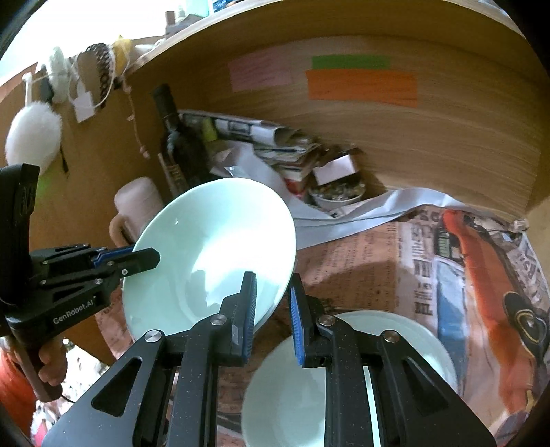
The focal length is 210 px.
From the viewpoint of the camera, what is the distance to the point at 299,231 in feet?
1.15

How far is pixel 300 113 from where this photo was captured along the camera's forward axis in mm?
381

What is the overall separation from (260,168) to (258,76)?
8.65 inches

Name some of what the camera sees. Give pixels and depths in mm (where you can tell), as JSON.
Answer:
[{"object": "table", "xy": [361, 261], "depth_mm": 284}, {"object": "plate", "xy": [437, 344]}]

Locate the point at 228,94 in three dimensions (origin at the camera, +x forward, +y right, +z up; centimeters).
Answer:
(42.1, -9.5, 31.3)

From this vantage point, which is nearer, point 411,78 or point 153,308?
point 153,308

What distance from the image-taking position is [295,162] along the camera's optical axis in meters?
0.34

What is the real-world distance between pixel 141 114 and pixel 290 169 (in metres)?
0.31

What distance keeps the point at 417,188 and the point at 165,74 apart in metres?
0.56

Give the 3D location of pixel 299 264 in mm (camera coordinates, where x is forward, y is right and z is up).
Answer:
(302, 45, -53)

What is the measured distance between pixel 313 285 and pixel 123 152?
1.288 feet

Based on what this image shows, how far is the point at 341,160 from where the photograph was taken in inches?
13.15

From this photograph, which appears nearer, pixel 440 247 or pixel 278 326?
pixel 278 326

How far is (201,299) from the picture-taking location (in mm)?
163

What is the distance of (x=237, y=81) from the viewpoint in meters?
0.39

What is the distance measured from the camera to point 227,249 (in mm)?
178

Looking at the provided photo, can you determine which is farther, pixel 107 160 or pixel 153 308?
pixel 107 160

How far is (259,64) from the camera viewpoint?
1.126ft
